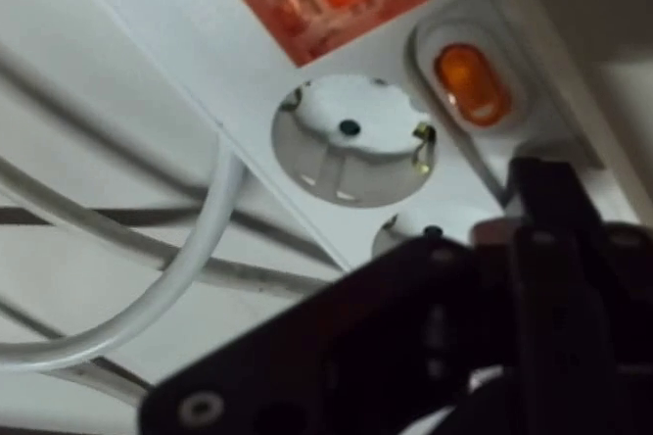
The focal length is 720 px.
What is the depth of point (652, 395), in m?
0.092
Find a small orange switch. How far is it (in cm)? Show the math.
Location: (470, 80)
Opposite edges: (449, 99), (493, 69)
Apparent size = sqrt((493 - 449)**2 + (99 - 69)**2) = 53 px
Actual size ~ 1.2 cm
Depth = focal length * actual size / apparent size = 720 * 1.2 / 53 = 16.3 cm
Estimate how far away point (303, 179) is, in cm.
17.9
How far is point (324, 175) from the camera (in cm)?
18.2
